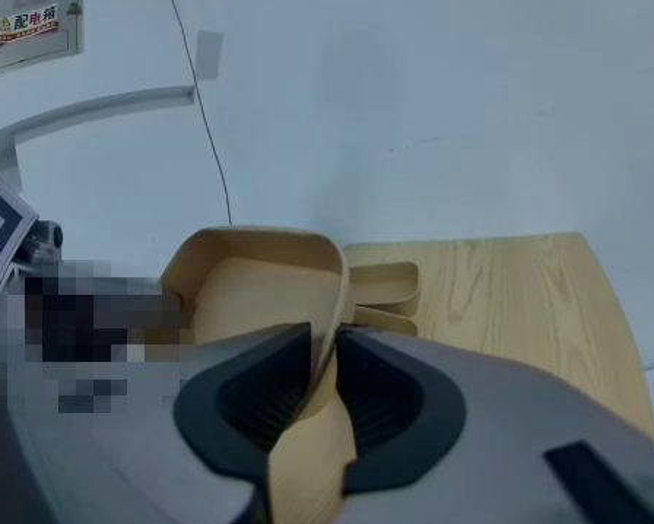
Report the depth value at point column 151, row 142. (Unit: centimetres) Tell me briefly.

Maybe 55cm.

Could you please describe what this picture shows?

A gripper with two dark jaws is holding a beige, open container near a light wood-grain table, with smaller beige trays on the table and a pale surface beyond it.

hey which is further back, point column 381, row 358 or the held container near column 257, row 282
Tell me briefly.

The held container near column 257, row 282 is farther.

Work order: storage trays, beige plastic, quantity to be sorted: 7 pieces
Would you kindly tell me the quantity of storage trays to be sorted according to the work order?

7 pieces

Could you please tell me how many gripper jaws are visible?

There are two gripper jaws visible.

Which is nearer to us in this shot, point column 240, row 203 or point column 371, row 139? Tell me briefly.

That would be point column 371, row 139.

